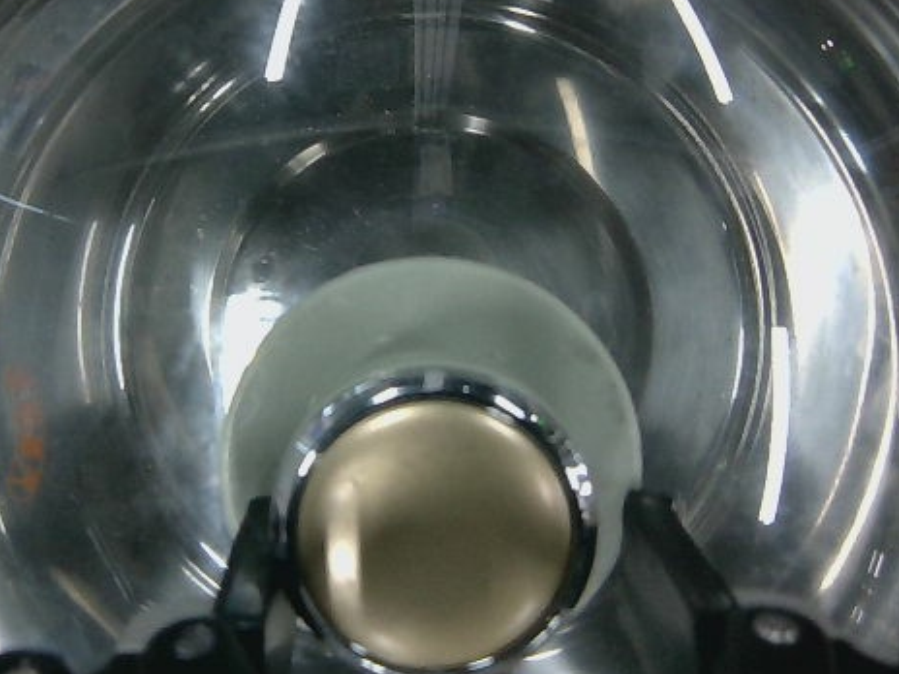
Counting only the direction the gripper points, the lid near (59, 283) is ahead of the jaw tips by 6.4 cm.
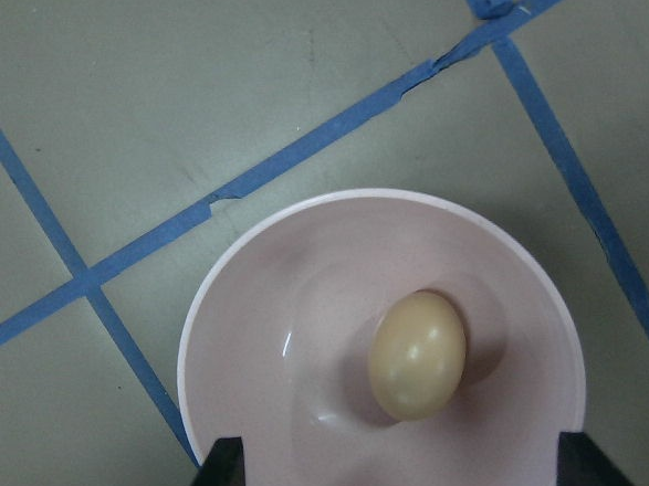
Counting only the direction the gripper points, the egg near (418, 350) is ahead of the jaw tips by 6.0 cm.
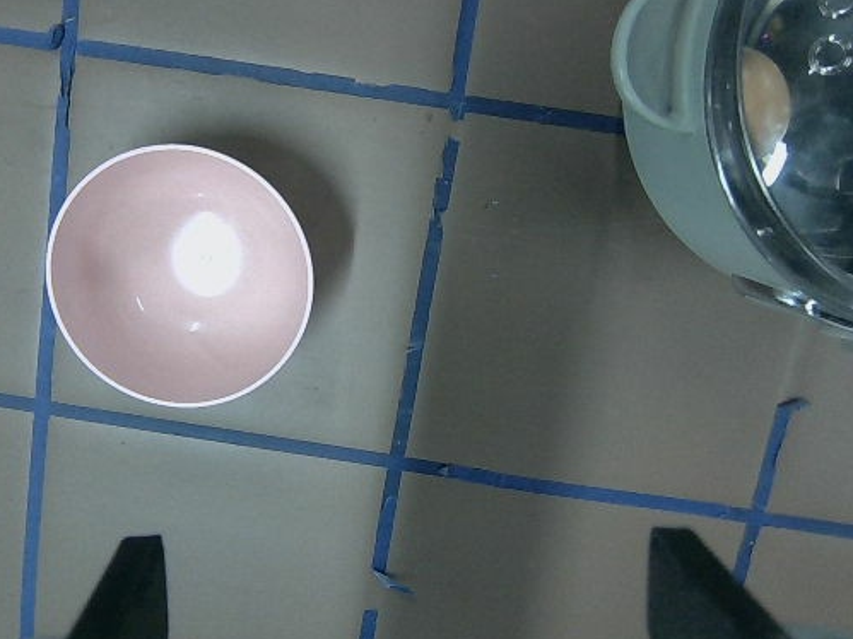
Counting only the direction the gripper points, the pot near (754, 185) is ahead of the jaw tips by 20.3 cm.
